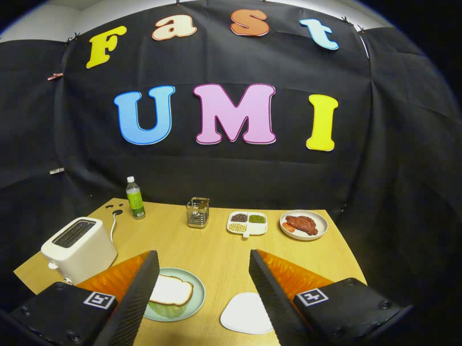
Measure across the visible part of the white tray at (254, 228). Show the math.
Actual span ≈ 15.8 cm
Edges: (226, 223), (267, 225)
Apparent span = sqrt((267 - 226)^2 + (225 - 223)^2) = 41 px
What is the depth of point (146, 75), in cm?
70.8
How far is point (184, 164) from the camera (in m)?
0.85
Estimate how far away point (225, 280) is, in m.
0.44
